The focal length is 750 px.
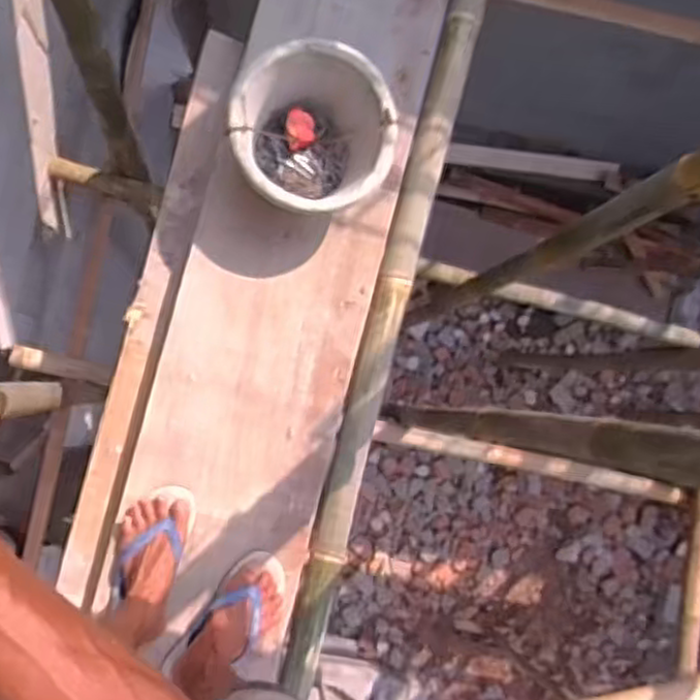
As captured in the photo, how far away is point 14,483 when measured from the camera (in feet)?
8.506

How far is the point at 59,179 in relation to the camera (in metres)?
2.015

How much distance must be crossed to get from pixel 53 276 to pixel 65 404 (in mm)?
458

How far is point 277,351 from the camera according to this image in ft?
4.247

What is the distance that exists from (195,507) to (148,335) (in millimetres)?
313

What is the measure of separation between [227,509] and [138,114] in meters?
1.468

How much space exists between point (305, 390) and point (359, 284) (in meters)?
0.211

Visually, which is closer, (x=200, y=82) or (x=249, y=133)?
(x=249, y=133)

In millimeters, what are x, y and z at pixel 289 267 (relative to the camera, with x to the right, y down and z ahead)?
(-106, -142, 1311)

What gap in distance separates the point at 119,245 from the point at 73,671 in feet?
6.231

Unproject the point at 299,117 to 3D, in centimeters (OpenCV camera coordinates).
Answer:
(-8.4, -38.7, 126.8)

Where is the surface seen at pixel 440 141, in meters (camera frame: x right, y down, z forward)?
(0.161, -0.371, 1.359)

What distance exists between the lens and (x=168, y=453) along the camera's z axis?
123.7 cm

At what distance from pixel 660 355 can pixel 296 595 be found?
1.742 meters

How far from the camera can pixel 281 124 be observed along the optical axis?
1272mm

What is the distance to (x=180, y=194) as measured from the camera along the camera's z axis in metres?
1.332

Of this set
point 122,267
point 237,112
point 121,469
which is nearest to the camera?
point 237,112

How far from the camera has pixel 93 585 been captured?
48.24 inches

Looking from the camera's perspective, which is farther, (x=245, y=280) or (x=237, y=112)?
(x=245, y=280)

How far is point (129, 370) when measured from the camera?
1.311m

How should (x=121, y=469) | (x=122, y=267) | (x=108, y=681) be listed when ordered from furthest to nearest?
(x=122, y=267), (x=121, y=469), (x=108, y=681)

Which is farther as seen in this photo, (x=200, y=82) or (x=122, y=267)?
(x=122, y=267)

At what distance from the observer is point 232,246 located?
1.304 m
